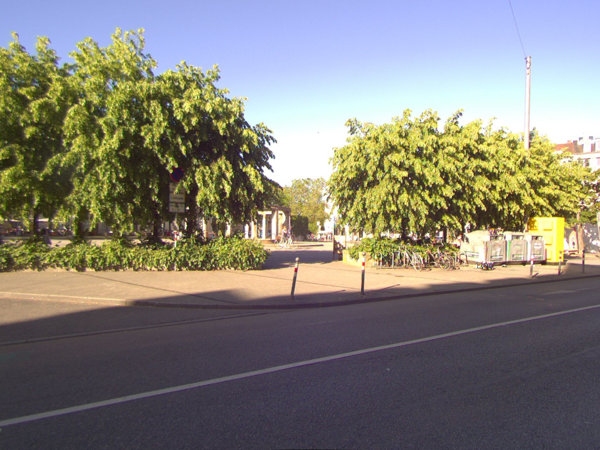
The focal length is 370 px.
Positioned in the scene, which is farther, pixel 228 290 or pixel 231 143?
pixel 231 143

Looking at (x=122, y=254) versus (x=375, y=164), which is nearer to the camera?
(x=122, y=254)

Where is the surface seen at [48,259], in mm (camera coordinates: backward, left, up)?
(-12839, 8523, -1120)

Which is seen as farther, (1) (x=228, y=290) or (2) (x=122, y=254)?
(2) (x=122, y=254)

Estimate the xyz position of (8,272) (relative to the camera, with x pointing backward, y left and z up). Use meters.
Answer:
(-11.79, 9.05, -1.41)

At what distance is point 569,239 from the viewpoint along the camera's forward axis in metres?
31.8

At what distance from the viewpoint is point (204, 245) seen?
14199 millimetres

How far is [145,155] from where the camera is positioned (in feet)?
41.6

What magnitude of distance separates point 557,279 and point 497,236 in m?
4.23

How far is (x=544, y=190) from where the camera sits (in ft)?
64.3

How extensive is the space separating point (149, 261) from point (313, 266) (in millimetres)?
6143

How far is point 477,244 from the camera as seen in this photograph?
16.8 m

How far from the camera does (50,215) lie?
12.9 metres

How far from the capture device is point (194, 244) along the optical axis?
557 inches

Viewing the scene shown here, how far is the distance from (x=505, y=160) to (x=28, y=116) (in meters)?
19.5

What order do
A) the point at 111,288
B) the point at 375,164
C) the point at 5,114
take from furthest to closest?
1. the point at 375,164
2. the point at 5,114
3. the point at 111,288

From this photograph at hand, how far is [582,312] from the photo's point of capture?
690 cm

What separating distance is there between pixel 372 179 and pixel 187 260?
28.7 ft

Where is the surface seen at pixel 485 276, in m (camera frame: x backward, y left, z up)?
(-12.92, -6.59, -1.77)

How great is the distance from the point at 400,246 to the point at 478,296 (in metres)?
7.19

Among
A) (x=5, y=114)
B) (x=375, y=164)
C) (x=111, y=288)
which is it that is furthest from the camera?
(x=375, y=164)

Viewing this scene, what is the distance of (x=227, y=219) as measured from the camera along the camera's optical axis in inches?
566

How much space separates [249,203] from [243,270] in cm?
251
